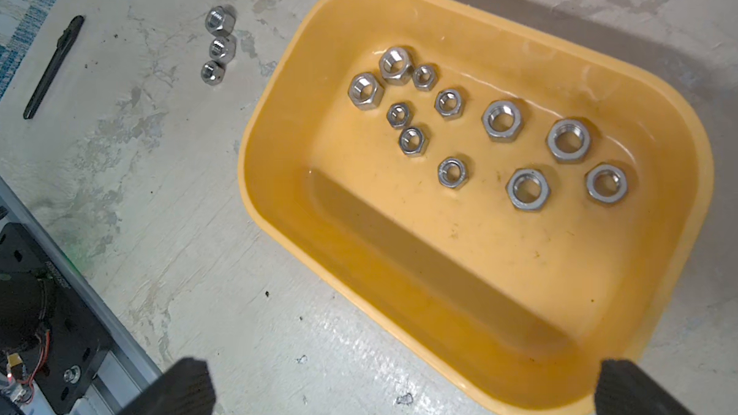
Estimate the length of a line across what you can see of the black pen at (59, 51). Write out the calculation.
Physical span ~ 13.0 cm
Endpoints: (23, 118), (80, 15)
Span in pixels = sqrt((80 - 23)**2 + (118 - 15)**2) = 118 px
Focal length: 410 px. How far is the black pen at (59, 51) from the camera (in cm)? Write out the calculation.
Distance from the camera = focal length * physical span / span in pixels = 410 * 13.0 / 118 = 45.2 cm
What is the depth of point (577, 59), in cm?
21.2
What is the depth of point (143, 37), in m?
0.45
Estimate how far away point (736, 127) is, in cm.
23.5
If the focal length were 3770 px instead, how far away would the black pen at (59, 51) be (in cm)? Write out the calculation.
Distance from the camera = focal length * physical span / span in pixels = 3770 * 13.0 / 118 = 415.3 cm
